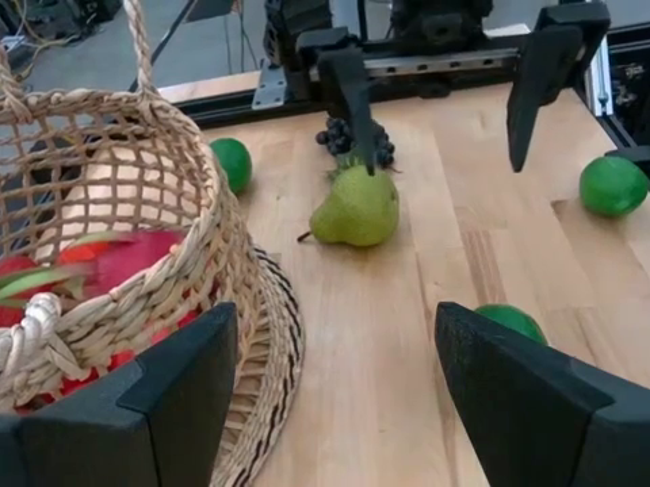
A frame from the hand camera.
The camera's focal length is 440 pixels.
In a left-to-right mirrored copy of this picture, which half holds the green fruit @ x=612, y=183: right or left? Left.
If I tell the robot to shift its gripper rightward in the camera frame, will that help it reach the pear? Yes.
If the pear were moved slightly rightward in the frame, would it get farther from the green fruit @ x=612, y=183 in the image? No.
With the camera turning leftward, would whatever is at the centre of the current view leave the shot later or earlier than the basket @ x=2, y=175? Earlier.
Does a rightward nudge carry the basket @ x=2, y=175 away from the centre or toward the centre of the image? Toward the centre.
